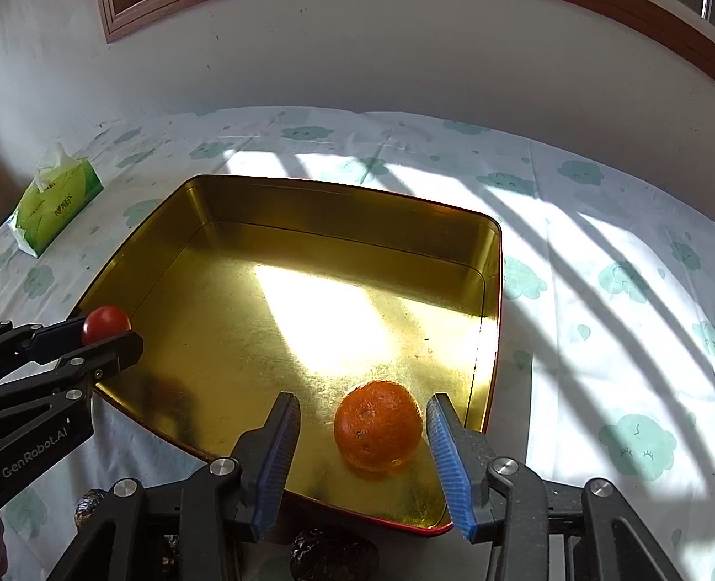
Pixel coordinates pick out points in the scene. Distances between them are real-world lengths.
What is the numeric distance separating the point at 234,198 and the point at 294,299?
0.101 meters

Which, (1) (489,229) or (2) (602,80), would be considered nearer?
(1) (489,229)

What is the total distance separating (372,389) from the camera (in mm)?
142

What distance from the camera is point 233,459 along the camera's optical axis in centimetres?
7.4

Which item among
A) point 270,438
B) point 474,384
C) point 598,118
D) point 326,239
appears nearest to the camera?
point 270,438

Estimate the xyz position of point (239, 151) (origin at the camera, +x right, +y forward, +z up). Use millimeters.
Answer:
(-141, 367, 169)

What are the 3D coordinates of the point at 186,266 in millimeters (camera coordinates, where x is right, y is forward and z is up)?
(-134, 243, 21)

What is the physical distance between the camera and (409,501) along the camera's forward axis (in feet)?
0.448

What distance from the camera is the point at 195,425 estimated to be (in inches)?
6.42

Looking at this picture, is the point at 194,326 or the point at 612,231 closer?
the point at 194,326

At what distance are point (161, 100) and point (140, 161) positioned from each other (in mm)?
402

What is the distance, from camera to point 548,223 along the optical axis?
26.9cm

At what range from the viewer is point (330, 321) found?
0.206 meters

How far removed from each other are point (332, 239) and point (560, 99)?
1.491 ft

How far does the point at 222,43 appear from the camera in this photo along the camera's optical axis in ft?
1.644

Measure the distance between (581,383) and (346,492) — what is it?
153mm

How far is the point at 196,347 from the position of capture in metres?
0.196

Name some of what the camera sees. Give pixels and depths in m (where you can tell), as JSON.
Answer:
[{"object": "red tomato", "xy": [105, 324], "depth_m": 0.143}, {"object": "gold tin tray", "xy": [342, 211], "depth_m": 0.229}, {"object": "orange mandarin", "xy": [377, 426], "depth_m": 0.131}, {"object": "green tissue box", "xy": [58, 205]}]
